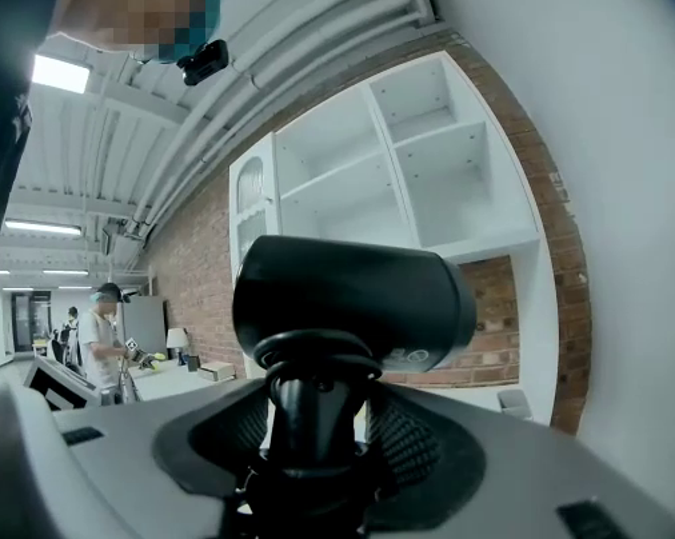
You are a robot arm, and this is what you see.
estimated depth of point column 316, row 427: 3.1 inches
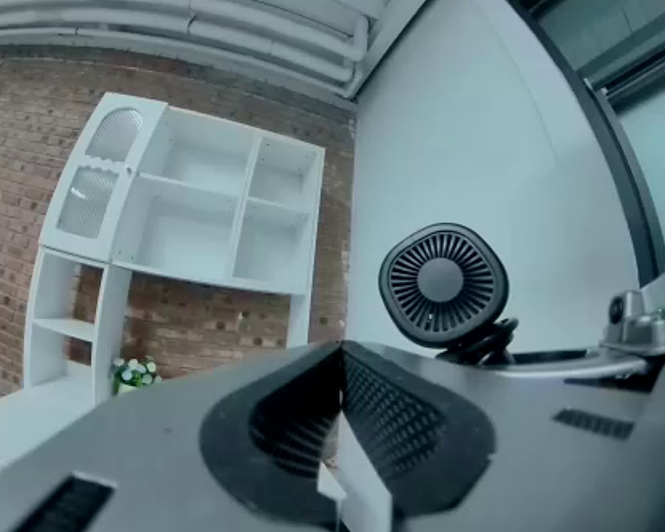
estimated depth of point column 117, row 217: 25.6 inches
